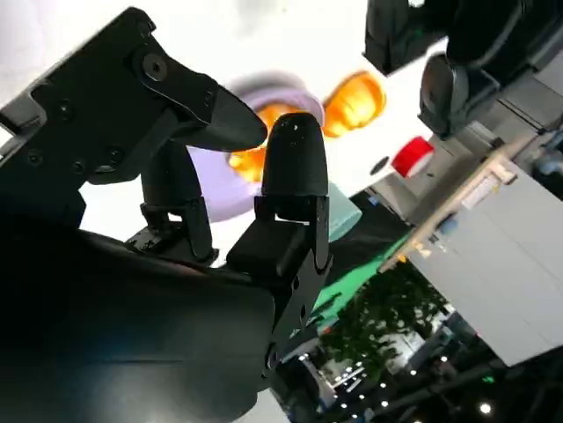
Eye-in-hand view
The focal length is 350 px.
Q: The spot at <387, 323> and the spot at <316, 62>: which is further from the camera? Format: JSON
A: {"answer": "spot at <387, 323>"}
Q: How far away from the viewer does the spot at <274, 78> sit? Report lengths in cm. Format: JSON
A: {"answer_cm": 34}
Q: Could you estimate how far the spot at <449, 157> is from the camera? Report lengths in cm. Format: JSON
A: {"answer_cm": 204}
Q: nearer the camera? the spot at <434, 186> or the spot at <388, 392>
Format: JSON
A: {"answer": "spot at <434, 186>"}
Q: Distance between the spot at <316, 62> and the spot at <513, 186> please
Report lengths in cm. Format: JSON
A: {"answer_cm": 214}
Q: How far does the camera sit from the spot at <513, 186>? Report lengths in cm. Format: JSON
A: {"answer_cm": 203}
